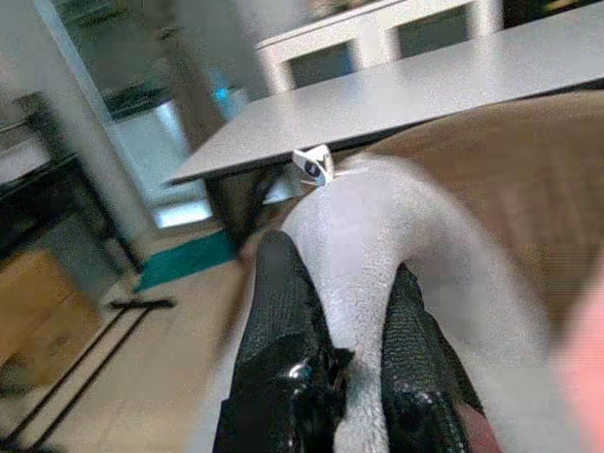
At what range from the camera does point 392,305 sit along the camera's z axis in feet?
0.218

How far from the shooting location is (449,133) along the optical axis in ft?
1.758

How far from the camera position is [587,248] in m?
0.468

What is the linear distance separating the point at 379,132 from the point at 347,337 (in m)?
0.620

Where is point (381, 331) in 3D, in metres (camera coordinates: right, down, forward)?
(0.013, 0.017, 0.063)

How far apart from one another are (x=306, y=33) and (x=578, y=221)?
94.8 cm

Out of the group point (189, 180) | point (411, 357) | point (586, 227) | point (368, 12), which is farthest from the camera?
point (368, 12)

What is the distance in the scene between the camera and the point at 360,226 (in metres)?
0.077

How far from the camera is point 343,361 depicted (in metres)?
0.061

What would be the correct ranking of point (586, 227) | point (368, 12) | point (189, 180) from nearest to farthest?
point (586, 227) → point (189, 180) → point (368, 12)

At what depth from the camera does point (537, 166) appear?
0.488m

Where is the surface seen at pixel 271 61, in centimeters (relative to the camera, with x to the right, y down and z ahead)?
(-9.1, -50.5, 120.7)

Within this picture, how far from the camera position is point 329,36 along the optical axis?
115.1 centimetres

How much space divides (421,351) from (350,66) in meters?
1.227

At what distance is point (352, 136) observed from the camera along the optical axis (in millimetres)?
663

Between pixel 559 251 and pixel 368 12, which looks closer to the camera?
pixel 559 251

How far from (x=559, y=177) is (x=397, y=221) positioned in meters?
0.496

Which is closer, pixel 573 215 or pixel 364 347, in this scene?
pixel 364 347

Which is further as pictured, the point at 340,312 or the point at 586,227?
the point at 586,227

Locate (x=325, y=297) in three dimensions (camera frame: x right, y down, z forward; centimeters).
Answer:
(0.4, 1.2, 6.6)

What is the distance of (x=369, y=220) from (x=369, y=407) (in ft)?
0.114

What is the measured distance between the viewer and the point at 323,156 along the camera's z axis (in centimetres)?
9.9

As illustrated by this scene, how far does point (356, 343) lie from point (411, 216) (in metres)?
0.038
